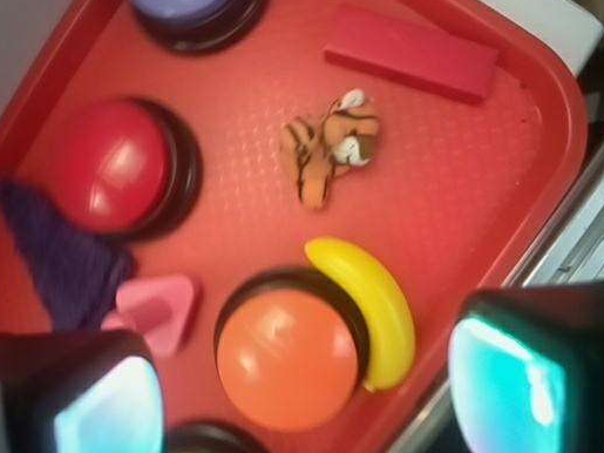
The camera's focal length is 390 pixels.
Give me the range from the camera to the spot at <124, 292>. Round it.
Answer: 22cm.
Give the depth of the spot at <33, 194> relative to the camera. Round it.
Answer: 23cm.
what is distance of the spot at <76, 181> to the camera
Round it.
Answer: 20cm.
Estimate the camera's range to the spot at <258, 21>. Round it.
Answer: 23cm.
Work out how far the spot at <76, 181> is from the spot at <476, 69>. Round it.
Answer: 22cm.
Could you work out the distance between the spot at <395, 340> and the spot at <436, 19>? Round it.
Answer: 18cm.
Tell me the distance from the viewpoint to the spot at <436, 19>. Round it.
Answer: 21cm.
